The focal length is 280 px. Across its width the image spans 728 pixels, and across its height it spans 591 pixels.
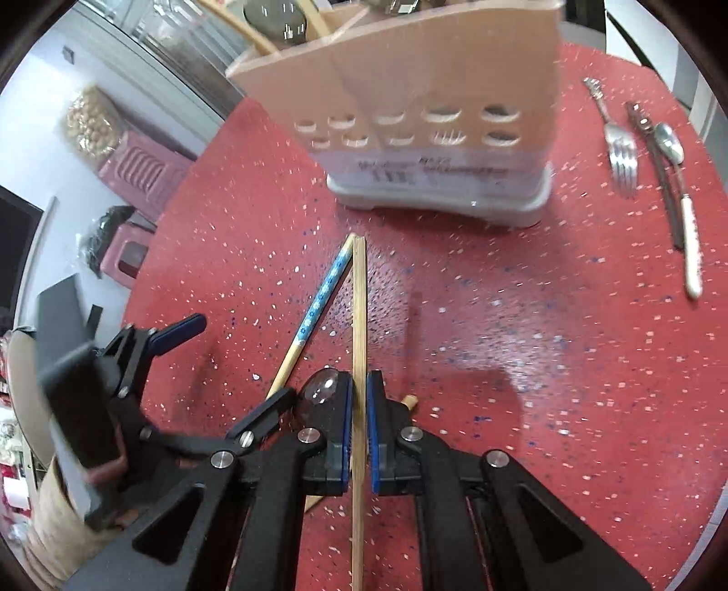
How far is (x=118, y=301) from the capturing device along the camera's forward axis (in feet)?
3.657

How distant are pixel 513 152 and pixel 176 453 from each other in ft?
0.731

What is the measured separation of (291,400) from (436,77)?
0.577ft

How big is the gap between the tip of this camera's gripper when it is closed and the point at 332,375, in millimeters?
32

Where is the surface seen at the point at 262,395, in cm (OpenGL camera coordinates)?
(-6.5, -5.8, -17.9)

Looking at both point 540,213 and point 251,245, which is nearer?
point 540,213

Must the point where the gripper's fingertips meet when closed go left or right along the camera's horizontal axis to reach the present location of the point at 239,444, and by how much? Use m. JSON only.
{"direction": "left", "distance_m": 0.062}

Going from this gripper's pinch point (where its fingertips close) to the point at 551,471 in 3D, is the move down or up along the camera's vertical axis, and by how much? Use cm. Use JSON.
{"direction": "down", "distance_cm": 4.3}

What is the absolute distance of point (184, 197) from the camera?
349mm

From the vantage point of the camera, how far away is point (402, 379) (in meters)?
0.144

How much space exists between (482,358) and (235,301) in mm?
188

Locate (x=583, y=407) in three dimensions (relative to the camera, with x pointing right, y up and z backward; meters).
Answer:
(0.113, -0.048, -0.098)

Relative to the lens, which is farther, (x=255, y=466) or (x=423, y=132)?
(x=423, y=132)

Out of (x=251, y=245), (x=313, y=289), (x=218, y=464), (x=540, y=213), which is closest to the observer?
(x=218, y=464)

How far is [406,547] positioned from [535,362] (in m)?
0.122

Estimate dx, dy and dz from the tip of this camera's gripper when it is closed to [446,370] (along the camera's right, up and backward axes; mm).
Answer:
(45, 6, -7)

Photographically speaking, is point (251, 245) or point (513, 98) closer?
point (513, 98)

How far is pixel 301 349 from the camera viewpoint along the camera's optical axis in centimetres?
17.2

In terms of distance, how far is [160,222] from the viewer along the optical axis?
371 millimetres

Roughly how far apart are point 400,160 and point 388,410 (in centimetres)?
11.4

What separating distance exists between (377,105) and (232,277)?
188 mm

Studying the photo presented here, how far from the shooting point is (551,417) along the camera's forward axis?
0.346 feet

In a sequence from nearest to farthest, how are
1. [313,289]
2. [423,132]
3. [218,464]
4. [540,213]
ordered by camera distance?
1. [218,464]
2. [423,132]
3. [540,213]
4. [313,289]

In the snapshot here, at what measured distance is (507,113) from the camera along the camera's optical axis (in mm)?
73

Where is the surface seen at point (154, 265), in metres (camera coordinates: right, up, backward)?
(-0.294, 0.066, -0.327)

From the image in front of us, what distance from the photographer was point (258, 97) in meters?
0.102

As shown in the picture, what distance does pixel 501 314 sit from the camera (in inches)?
5.16
